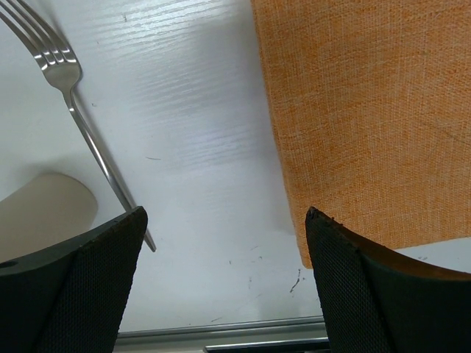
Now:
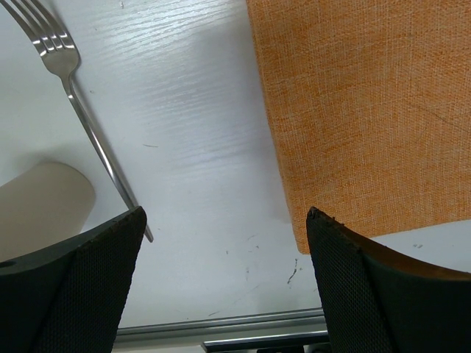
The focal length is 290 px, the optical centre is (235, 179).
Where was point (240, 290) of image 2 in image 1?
[242, 298]
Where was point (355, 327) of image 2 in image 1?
on the gripper
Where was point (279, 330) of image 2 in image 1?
[281, 336]
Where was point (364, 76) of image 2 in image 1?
[375, 93]
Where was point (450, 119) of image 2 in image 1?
[462, 137]
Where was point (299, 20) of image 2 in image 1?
[309, 38]
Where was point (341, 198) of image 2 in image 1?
[348, 215]
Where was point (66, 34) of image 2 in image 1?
[68, 49]
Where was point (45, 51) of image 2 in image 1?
[47, 65]
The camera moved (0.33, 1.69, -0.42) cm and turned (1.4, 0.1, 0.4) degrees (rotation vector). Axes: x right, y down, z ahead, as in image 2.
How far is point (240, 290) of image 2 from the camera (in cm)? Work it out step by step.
In image 1: (242, 298)
Lens distortion: small
Corrected for the turn = (242, 298) rotated by (-1.4, -0.1, -0.4) degrees = (242, 306)
Parallax in y = 306 - 290 = 16 px
Pixels from centre = 306 - 179 = 127 px
Depth = (focal length * move down - pixels from centre * move ahead) / parallax = (290 * 1.69 - 127 * (-0.42)) / 16 = (490.1 - (-53.34)) / 16 = 543.44 / 16 = 34.0 cm
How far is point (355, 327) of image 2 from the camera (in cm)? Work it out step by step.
In image 1: it moves with the camera, so can't triangulate
Depth ≈ 8.7 cm
